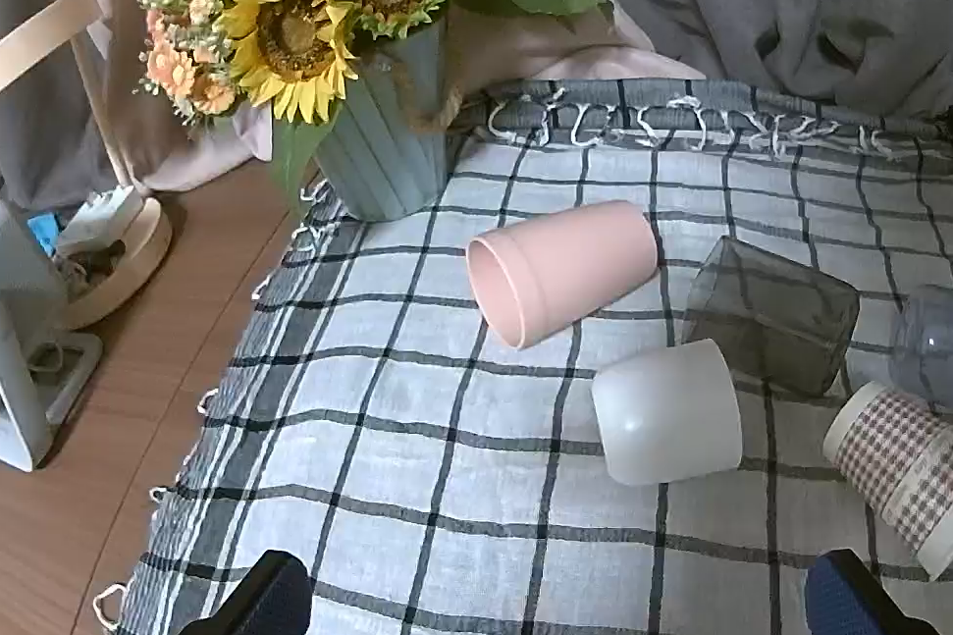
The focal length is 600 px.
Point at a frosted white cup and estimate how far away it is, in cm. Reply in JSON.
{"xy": [664, 405], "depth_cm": 27.6}
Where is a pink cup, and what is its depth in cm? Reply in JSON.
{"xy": [540, 273], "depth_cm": 33.5}
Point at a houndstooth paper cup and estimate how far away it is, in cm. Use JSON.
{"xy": [932, 481], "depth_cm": 23.7}
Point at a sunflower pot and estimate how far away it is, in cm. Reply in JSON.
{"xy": [381, 158], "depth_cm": 42.6}
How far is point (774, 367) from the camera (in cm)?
34.9
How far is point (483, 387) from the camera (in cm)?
36.2
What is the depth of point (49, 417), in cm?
36.8
